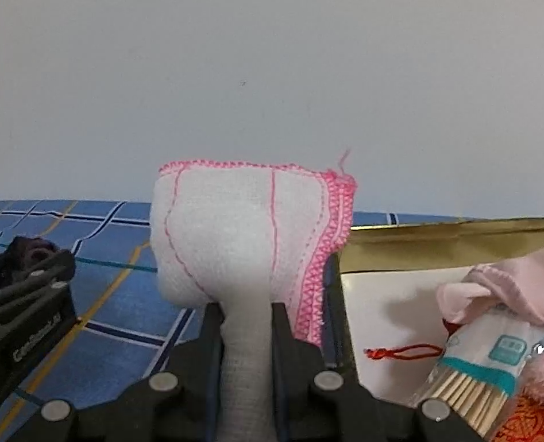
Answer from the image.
Question: camera to the spot at (460,10) distance pls
[A] 106 centimeters
[B] 66 centimeters
[C] 25 centimeters
[D] 41 centimeters
Answer: [C] 25 centimeters

Question: The spot at (365,175) is how far from the camera?
[A] 79 centimeters
[B] 36 centimeters
Answer: [B] 36 centimeters

Question: Is the spot at (303,289) more in the foreground than the spot at (448,121)?
[A] No
[B] Yes
Answer: [B] Yes

